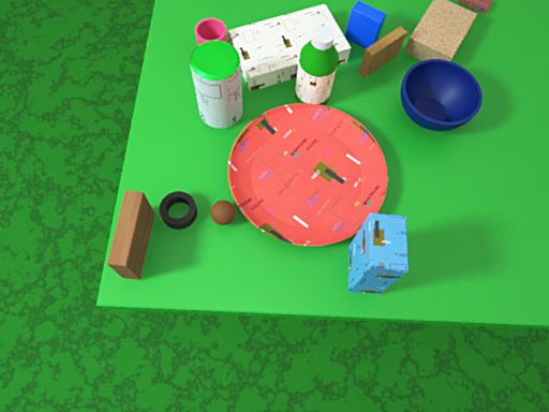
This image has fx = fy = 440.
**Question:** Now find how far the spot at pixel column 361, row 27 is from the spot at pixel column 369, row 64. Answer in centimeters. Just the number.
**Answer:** 7.2

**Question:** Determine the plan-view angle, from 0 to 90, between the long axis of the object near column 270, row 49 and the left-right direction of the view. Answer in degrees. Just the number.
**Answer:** 22

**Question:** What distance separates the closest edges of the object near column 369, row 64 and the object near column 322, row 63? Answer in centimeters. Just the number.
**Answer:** 6.4

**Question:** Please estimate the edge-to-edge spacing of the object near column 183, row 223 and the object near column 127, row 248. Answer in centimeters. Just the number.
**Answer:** 0.9

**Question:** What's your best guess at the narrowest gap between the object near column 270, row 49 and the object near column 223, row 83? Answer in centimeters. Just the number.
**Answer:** 2.6

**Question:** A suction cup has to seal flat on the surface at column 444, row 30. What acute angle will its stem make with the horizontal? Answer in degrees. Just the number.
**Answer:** 90

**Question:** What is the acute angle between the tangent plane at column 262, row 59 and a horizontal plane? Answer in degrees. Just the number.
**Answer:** 0

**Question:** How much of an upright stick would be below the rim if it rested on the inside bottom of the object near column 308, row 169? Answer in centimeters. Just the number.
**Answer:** 1.8

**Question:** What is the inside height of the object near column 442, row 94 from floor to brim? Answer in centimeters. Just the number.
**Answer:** 5.1

